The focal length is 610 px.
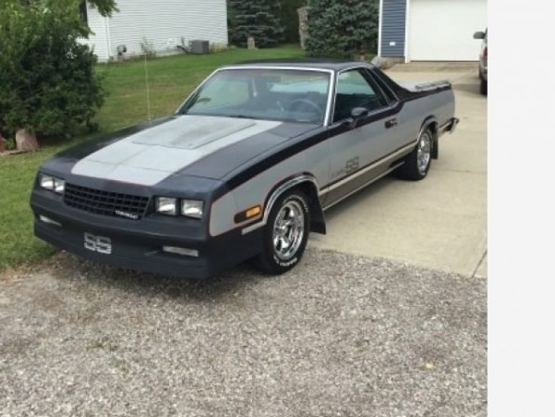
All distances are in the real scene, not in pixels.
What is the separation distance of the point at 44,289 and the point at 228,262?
1381 millimetres

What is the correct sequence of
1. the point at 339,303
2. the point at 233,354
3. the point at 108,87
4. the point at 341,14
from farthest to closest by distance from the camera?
the point at 341,14, the point at 108,87, the point at 339,303, the point at 233,354

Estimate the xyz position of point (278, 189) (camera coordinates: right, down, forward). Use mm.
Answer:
(5, -132, 4103)

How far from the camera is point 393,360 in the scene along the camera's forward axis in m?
3.35

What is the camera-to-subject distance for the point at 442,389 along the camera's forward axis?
3119mm

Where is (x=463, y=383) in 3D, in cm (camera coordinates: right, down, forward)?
(93, 87, 317)

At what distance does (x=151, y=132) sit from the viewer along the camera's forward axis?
4712mm

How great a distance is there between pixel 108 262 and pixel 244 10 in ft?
87.1

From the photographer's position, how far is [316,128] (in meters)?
4.72

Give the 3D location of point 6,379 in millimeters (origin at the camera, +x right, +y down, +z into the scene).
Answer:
(-1410, 890, 3141)

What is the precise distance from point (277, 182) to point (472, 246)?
182 cm

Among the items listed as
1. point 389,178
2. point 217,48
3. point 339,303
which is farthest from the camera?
point 217,48

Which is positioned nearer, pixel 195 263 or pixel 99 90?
pixel 195 263

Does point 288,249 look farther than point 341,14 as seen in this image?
No

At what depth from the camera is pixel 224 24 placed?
2837cm

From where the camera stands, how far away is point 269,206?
4.03m

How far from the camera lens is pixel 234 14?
2902 cm

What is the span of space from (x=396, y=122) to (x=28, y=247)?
11.7ft

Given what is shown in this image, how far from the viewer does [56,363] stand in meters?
3.28

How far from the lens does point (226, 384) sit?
122 inches

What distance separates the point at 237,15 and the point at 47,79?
73.0ft

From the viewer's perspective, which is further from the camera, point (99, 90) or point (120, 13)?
point (120, 13)

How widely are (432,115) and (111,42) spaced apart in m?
19.0
